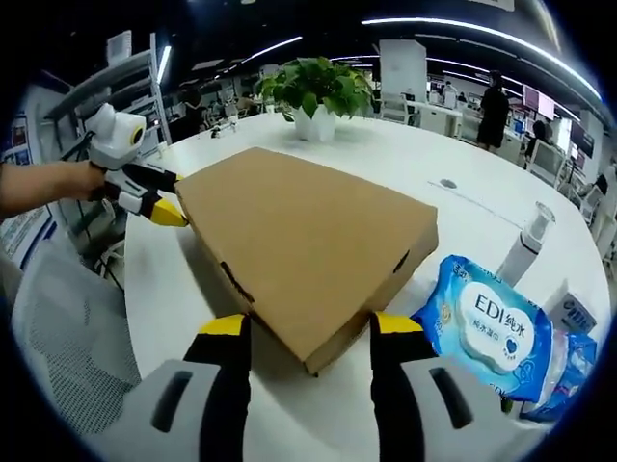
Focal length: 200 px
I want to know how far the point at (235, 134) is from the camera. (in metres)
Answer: 0.939
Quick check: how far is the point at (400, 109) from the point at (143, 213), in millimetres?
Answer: 3354
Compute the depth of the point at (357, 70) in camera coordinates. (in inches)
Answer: 19.1
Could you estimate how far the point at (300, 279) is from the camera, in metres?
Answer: 0.105
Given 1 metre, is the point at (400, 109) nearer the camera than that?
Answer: No
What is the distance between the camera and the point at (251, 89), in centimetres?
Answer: 513.2
